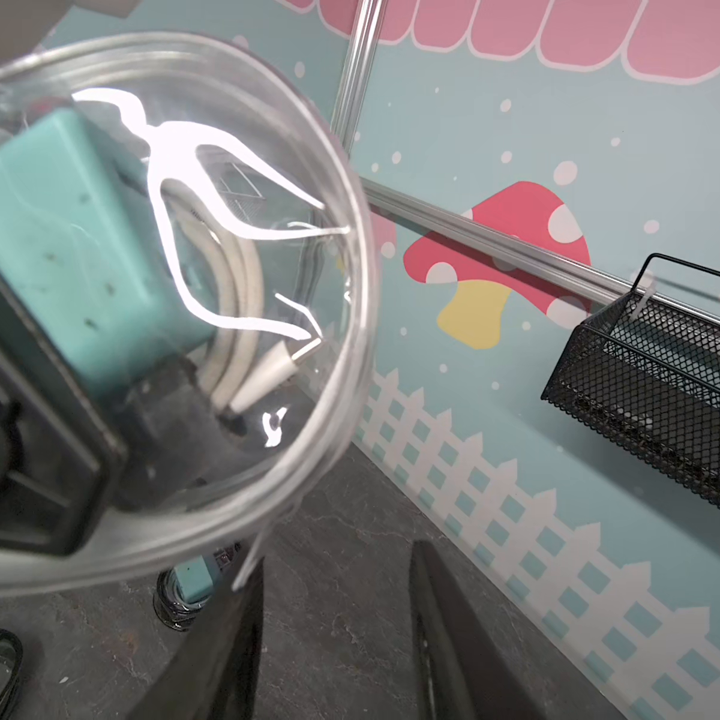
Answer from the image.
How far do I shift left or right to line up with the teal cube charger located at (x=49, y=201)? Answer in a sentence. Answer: Laterally, the teal cube charger located at (x=49, y=201) lies away from the gripper tips by 45 mm left.
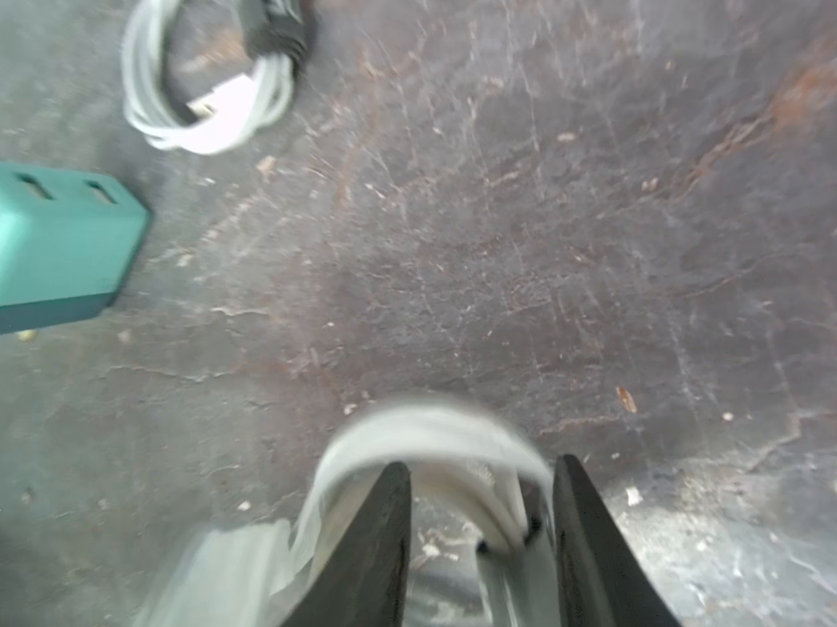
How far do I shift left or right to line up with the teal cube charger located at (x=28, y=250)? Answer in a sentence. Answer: Laterally, the teal cube charger located at (x=28, y=250) lies away from the gripper tips by 133 mm left.
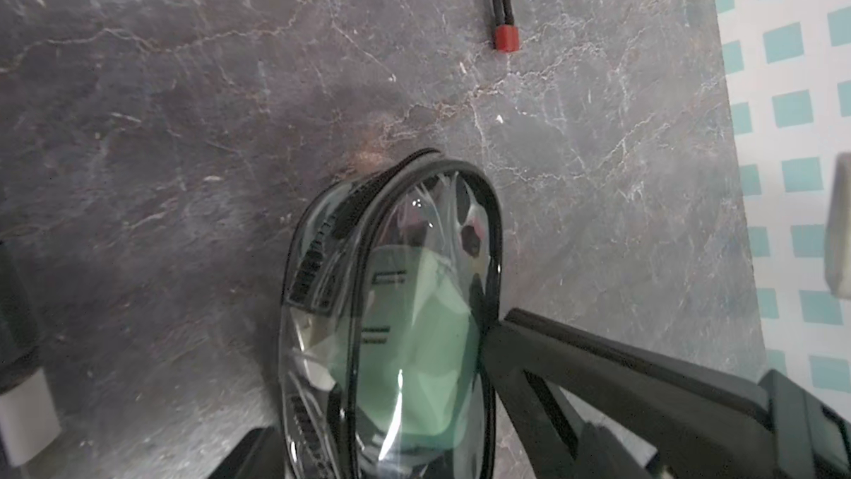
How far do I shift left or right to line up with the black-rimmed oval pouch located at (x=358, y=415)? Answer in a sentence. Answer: Laterally, the black-rimmed oval pouch located at (x=358, y=415) lies away from the gripper tips by 16 mm left.
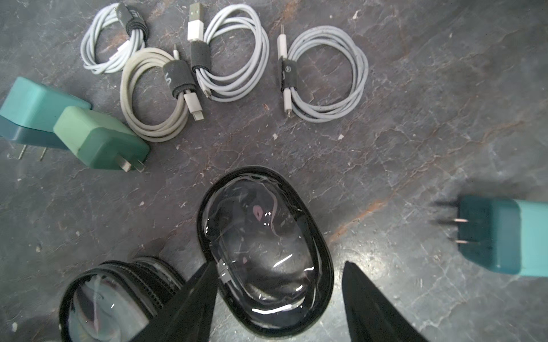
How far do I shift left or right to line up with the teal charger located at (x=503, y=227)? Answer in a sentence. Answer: Laterally, the teal charger located at (x=503, y=227) lies away from the gripper tips by 136 mm right.
